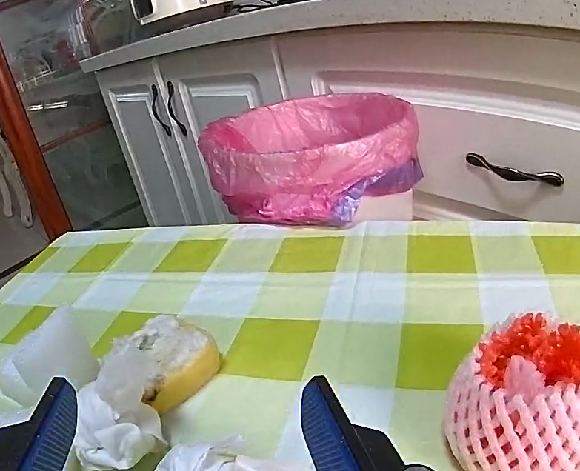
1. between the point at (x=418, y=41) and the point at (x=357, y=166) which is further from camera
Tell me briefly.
That's the point at (x=418, y=41).
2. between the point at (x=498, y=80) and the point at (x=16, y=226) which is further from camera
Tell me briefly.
That's the point at (x=16, y=226).
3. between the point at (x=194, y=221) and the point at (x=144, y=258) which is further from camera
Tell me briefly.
That's the point at (x=194, y=221).
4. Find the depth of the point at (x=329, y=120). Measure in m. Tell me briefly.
Estimated at 0.614 m.
